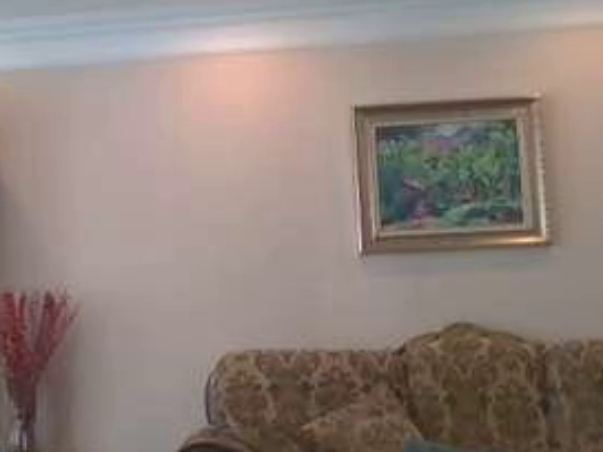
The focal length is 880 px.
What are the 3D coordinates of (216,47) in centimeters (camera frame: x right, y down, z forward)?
(-38.1, -78.1, 384.4)

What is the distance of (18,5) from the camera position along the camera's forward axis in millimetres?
3611

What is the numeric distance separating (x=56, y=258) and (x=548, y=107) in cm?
216.9

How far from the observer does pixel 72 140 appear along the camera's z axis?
3747 mm

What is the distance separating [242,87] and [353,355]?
1.262 metres

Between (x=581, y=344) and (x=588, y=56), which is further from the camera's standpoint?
(x=588, y=56)

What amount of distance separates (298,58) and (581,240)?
1393mm

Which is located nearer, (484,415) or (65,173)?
(484,415)

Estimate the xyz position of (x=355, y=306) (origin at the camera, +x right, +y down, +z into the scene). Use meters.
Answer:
(0.213, 0.337, 3.681)

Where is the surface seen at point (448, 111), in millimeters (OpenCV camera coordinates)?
(598, -473, 3805)

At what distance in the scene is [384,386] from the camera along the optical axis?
3338 millimetres

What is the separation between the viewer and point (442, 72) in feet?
12.697

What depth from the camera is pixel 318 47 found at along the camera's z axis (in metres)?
3.867

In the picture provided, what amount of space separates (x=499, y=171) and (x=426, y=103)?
0.414 m

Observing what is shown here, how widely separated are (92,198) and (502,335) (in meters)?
1.766

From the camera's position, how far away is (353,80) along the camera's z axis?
384.7cm

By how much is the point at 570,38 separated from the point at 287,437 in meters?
2.123

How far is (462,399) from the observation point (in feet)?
10.990

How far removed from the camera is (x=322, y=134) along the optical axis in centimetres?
380.0

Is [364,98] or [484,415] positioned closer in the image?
[484,415]

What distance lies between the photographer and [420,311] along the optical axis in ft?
12.109
